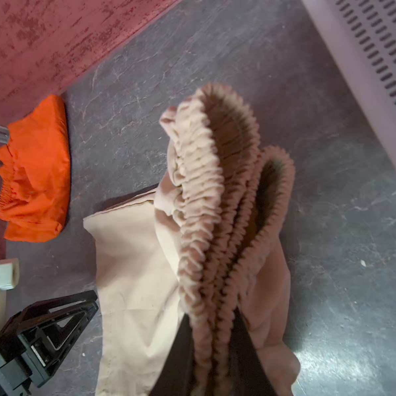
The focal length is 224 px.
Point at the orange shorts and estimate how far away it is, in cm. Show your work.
Pixel: (36, 178)
Edges: (27, 115), (37, 242)
Size in pixels = √((37 − 27)² + (242 − 115)²) = 127 px
True size ≈ 29.4 cm
Depth = focal length × true size / size in pixels = 224 × 29.4 / 127 = 51.9 cm
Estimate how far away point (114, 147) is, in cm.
44.7
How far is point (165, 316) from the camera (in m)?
0.343
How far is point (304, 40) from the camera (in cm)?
28.4
